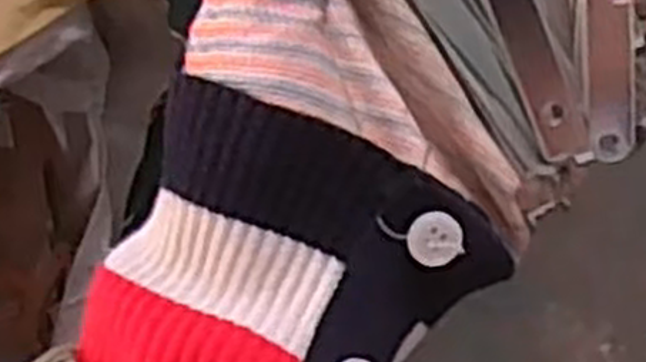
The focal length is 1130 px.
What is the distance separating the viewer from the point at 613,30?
24.1cm

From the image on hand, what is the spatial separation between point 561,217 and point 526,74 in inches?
17.14

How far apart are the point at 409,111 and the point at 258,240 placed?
4.5 cm

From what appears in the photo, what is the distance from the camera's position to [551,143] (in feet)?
0.805

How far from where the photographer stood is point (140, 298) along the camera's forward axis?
0.759ft

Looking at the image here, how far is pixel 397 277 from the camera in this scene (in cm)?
23.3

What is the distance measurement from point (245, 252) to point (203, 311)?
15mm

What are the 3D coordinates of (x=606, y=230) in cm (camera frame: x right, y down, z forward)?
(16.4, 2.8, 66.4)

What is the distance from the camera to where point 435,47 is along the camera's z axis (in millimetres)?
245

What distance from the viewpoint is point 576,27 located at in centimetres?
24.2

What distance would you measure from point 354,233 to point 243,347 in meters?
0.032

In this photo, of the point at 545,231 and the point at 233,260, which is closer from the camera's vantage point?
the point at 233,260

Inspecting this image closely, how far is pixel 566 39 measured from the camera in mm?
242

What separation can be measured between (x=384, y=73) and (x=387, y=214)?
0.033 m

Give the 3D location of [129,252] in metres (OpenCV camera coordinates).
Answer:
(-0.041, 0.015, 0.240)

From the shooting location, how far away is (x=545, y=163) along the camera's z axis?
248 millimetres

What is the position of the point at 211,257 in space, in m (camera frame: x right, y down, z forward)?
(-0.023, 0.016, 0.231)

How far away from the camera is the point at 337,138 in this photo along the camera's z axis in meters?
0.225

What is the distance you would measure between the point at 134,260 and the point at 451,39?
0.083m
